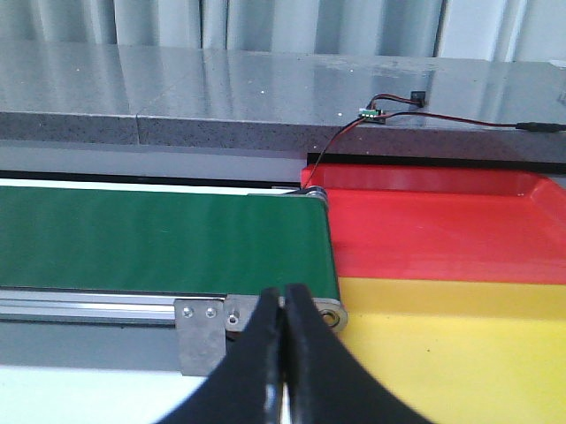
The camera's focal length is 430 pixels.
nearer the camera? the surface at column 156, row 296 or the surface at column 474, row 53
The surface at column 156, row 296, I think.
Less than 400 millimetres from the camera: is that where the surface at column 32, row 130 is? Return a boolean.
False
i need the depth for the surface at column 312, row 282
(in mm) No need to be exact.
The depth is 306 millimetres.
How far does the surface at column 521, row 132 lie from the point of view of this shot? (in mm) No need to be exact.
The surface at column 521, row 132 sits about 541 millimetres away.
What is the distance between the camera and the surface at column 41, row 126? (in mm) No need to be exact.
Depth: 572 millimetres.
